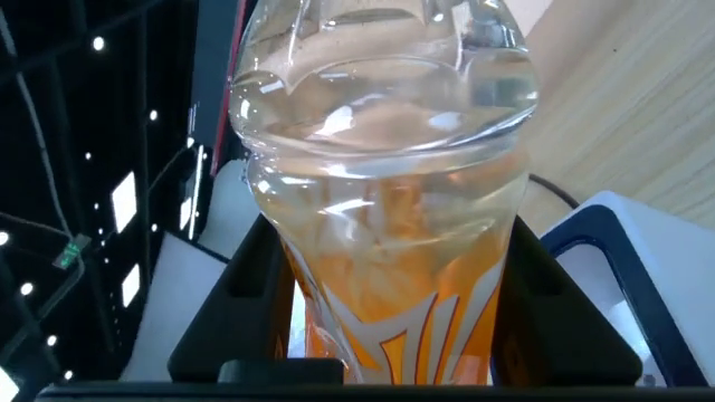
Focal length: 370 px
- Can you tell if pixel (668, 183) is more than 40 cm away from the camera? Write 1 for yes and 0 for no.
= 0
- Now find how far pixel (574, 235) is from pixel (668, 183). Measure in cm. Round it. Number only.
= 9
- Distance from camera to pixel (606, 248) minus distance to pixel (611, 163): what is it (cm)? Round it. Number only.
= -10
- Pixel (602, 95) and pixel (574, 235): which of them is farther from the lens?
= pixel (602, 95)
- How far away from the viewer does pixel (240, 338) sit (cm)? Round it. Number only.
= 7
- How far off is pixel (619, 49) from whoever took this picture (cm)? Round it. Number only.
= 29
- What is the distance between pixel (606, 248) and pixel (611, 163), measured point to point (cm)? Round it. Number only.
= 13
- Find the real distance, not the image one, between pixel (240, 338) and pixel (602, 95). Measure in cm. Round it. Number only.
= 33
